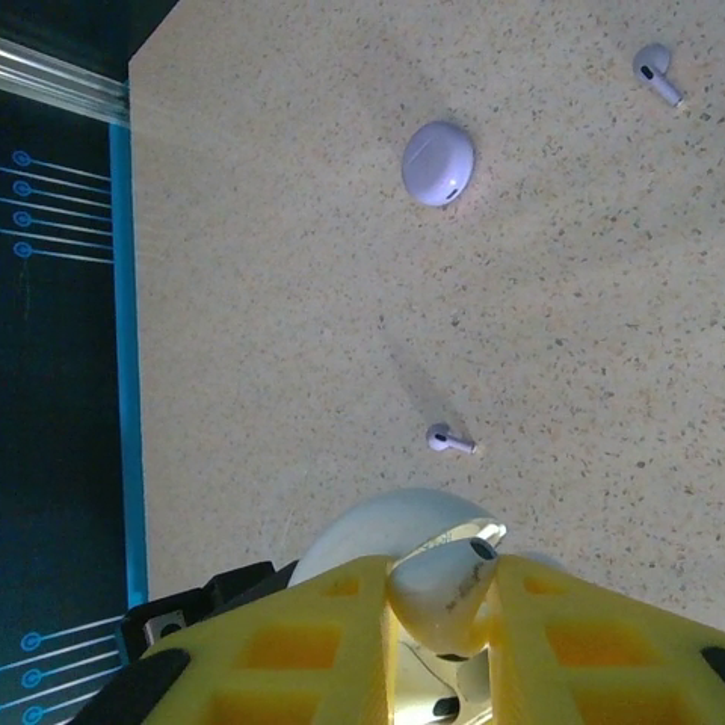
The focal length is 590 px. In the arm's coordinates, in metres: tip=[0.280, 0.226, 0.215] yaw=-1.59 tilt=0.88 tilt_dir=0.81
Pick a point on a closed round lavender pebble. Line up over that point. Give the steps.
Closed round lavender pebble: at (438, 163)
Spot straight below the gripper: (441, 588)
Error right in the picture ≈ -0.157 m
Error up in the picture ≈ 0.176 m
Picture right, in the arm's axes = (cos(yaw), sin(yaw)) = (cos(-1.59), sin(-1.59)) = (-0.019, -1.000)
Picture up, in the arm's axes = (-sin(yaw), cos(yaw)) = (1.000, -0.019)
Move = error right × picture right + error up × picture up = -0.157 × (-0.019, -1.000) + 0.176 × (1.000, -0.019) = (0.179, 0.154) m
Target = tip + move = (0.280, 0.226) + (0.179, 0.154) = (0.459, 0.380) m
Distance to move = √(0.179² + 0.154²) = 0.236 m
Lined up to begin with (within 0.02 m)? 0.236 ≥ 0.02, so no
